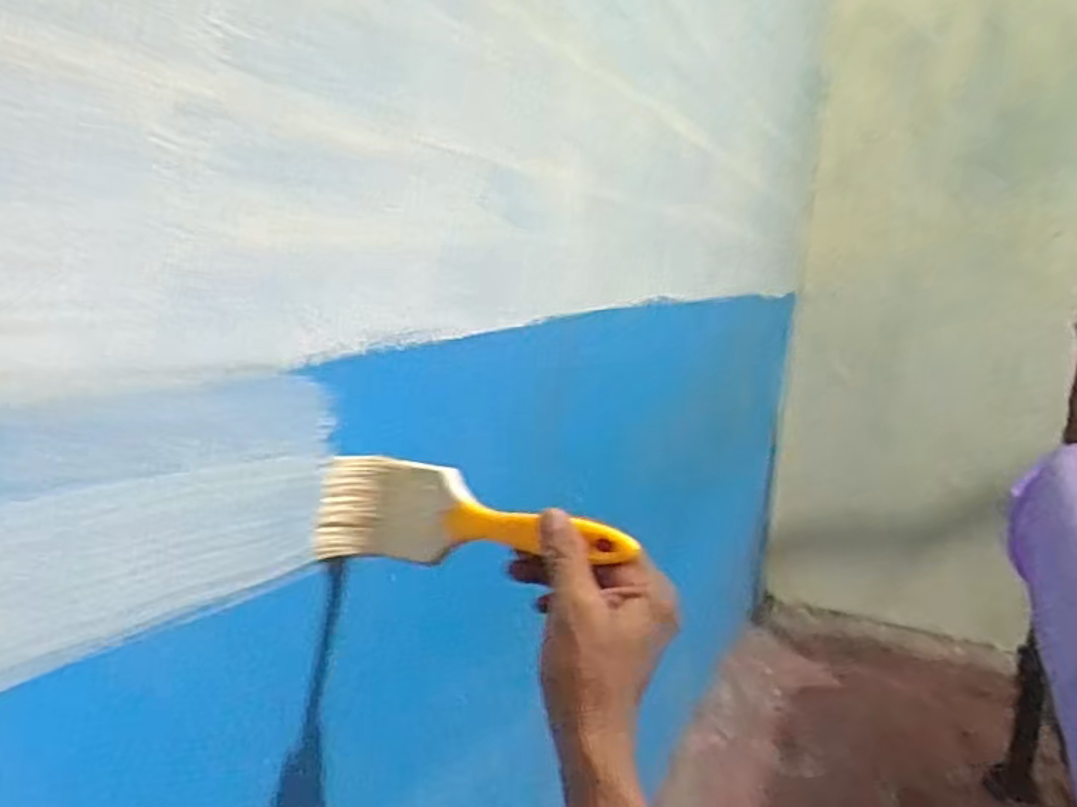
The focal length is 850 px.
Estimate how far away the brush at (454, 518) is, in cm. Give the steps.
Edge pixels: (315, 528), (639, 542)
Physical size parallel to the image plane ~ 19.4 cm
Apparent size = sqrt((639 - 315)**2 + (542 - 528)**2) = 324 px
Distance = focal length * physical size / apparent size = 850 * 19.4 / 324 = 50.9 cm
